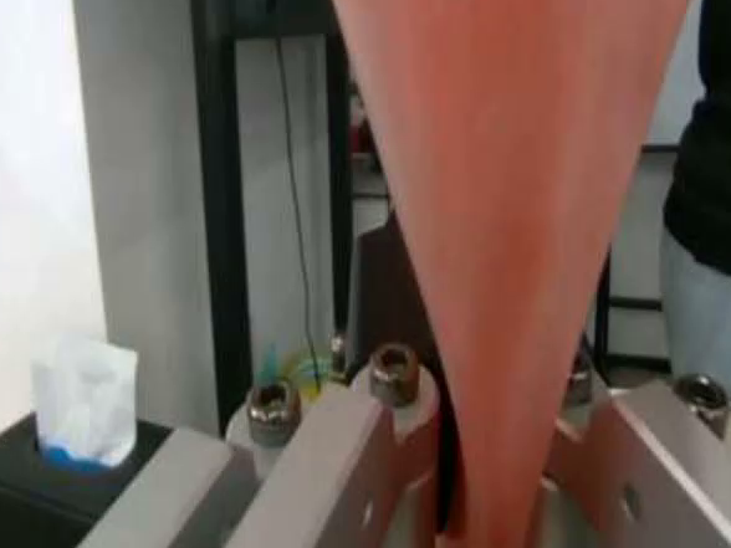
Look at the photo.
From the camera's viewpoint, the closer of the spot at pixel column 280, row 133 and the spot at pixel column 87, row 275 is the spot at pixel column 87, row 275.
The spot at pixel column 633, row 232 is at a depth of 105.7 inches.
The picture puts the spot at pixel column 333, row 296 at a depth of 52.1 inches.
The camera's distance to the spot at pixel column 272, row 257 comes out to 41.0 inches.
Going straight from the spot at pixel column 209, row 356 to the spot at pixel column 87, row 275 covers 9.8 inches.
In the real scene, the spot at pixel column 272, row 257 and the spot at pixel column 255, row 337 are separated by 4.3 inches, point to point.
